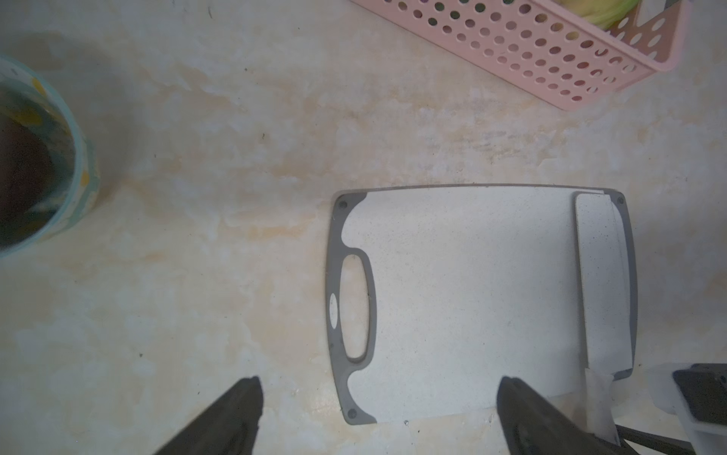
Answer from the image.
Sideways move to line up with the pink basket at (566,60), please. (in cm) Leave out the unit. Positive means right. 16.9
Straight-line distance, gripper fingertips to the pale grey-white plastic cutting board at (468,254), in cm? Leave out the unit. 18.7
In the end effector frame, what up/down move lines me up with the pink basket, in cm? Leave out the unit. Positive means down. -11.4
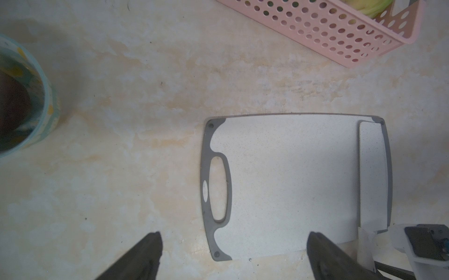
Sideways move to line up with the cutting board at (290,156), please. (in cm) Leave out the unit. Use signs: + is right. 10.2
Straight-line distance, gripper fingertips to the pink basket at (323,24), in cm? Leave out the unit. 26.5
